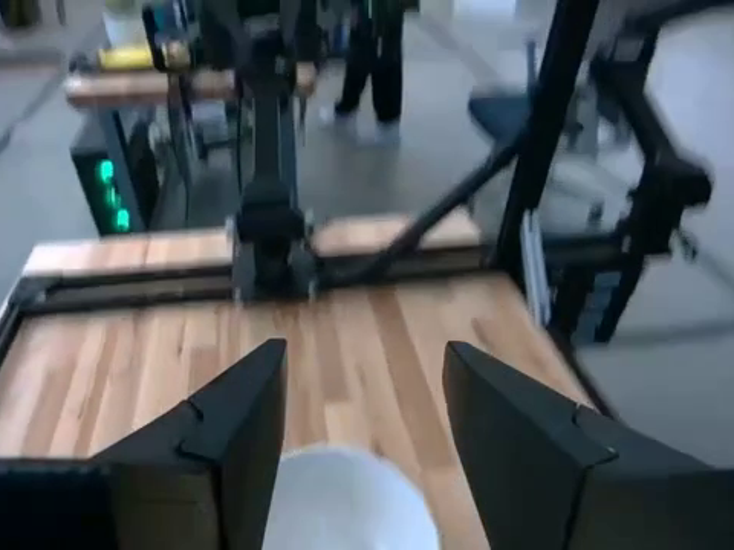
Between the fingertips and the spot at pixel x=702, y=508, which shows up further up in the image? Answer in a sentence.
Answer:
In the image, the fingertips appear further up.
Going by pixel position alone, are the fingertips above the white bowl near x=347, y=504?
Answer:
Yes.
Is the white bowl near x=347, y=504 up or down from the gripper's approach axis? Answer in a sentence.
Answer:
For pointing at the white bowl near x=347, y=504, the required vertical shift in the gripper frame is down.
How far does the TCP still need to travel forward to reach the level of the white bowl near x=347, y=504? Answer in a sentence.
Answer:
Along the gripper's pointing direction, the white bowl near x=347, y=504 lies ahead of the fingertips by 209 mm.
